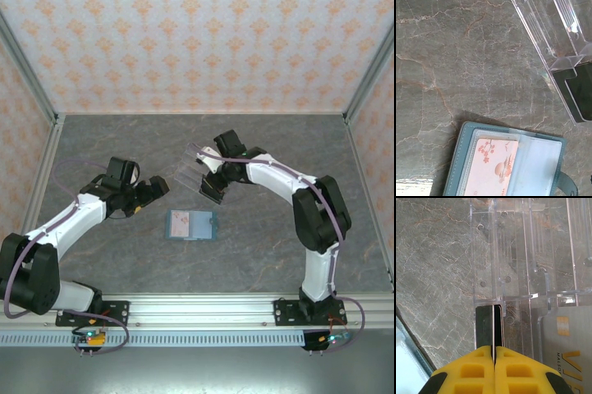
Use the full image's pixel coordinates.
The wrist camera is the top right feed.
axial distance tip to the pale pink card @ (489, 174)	7.8 cm.
